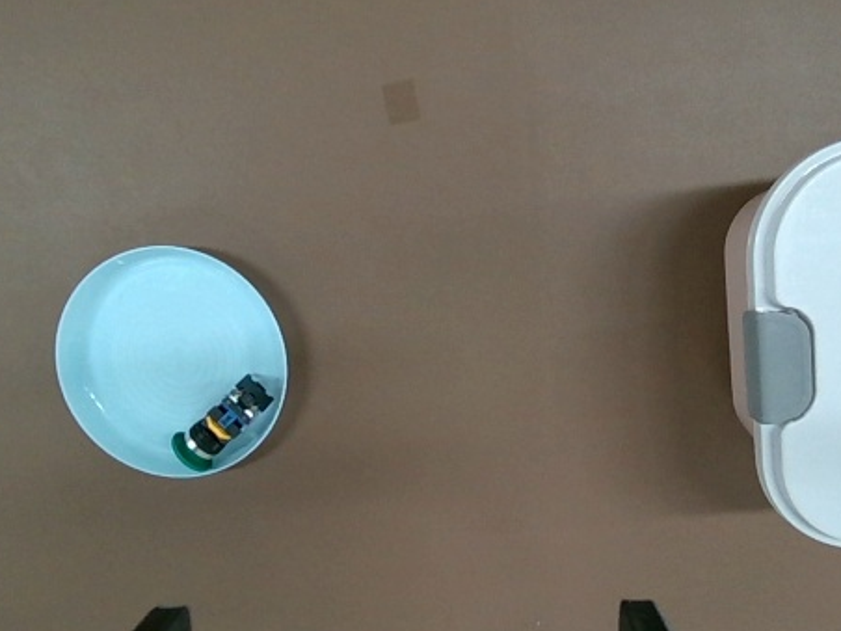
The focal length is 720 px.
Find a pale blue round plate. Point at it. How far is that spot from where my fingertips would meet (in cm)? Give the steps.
Where the fingertips would meet: pixel (411, 615), depth ~ 16.4 cm
Pale blue round plate: pixel (162, 326), depth ~ 57.4 cm
Ahead = object depth - fingertip depth = 57.4 - 16.4 = 41.0 cm
Right of the fingertips ~ -22.4 cm
Down from the fingertips ~ -7.6 cm
Total distance = sqrt(ahead**2 + right**2 + down**2) = sqrt(41.0**2 + (-22.4)**2 + (-7.6)**2) = 47.3 cm
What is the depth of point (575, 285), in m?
0.55
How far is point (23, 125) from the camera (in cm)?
55.3
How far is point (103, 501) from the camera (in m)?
0.60
